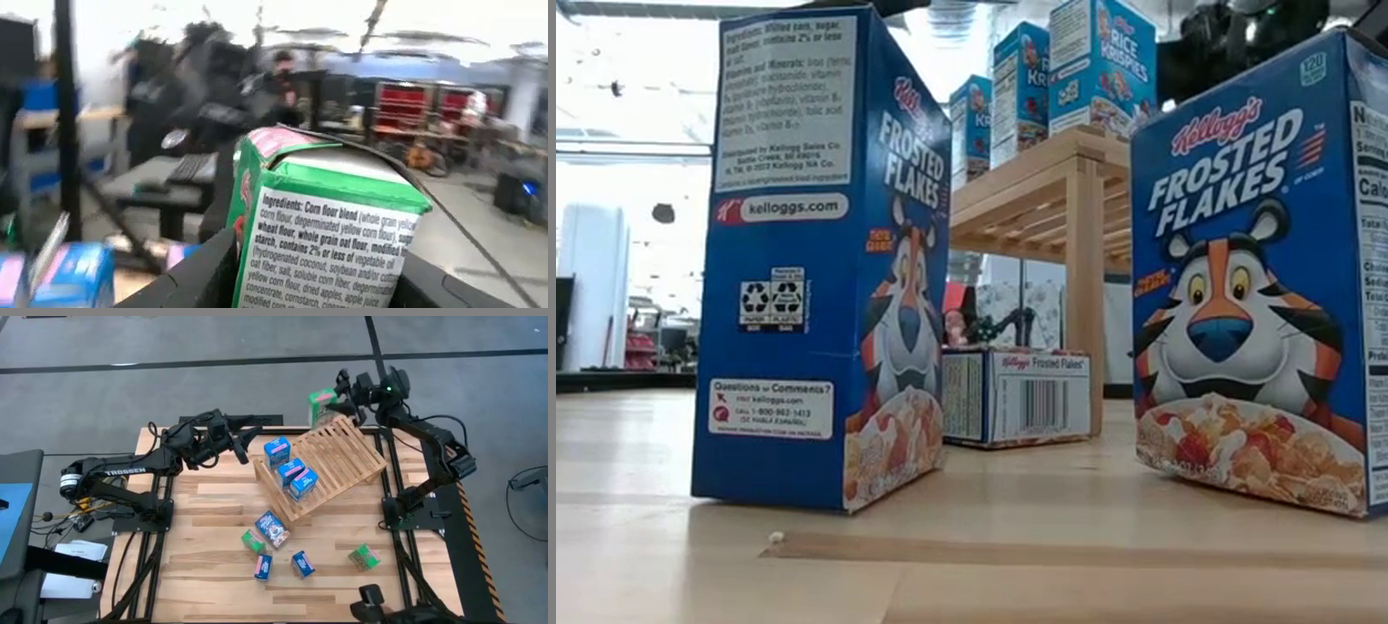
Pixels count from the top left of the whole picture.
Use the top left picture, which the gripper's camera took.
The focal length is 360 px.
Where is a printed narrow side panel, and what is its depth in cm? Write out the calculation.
Position in the image: (316, 282)
Edge pixels: (240, 267), (389, 297)
Size in pixels = sqrt((389 - 240)^2 + (297 - 267)^2) = 152 px
True size ≈ 3.3 cm
Distance = focal length * true size / size in pixels = 360 * 3.3 / 152 = 7.8 cm
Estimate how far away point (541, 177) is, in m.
3.680
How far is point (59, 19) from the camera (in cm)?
70.3
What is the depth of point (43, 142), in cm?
258.7
